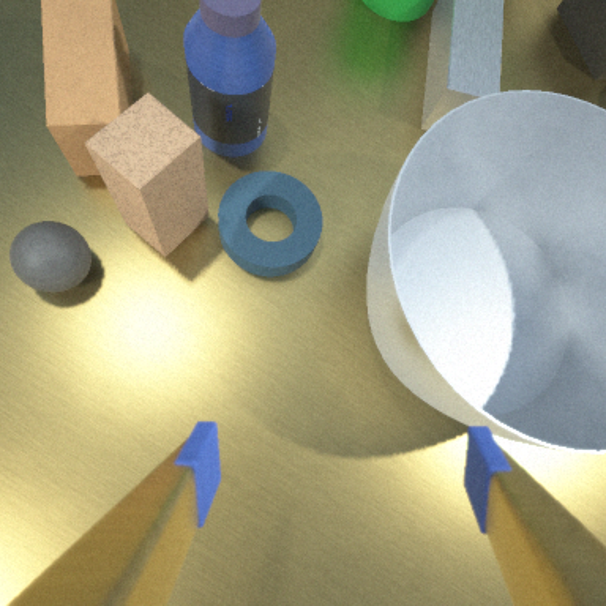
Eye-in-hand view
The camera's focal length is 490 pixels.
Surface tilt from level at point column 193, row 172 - 90 degrees
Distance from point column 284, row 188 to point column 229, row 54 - 85 millimeters
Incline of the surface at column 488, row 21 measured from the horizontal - 0 degrees
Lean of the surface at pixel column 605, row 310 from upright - 14 degrees
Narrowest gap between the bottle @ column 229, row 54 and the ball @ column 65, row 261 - 100 millimeters
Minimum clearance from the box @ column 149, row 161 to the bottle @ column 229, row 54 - 36 millimeters
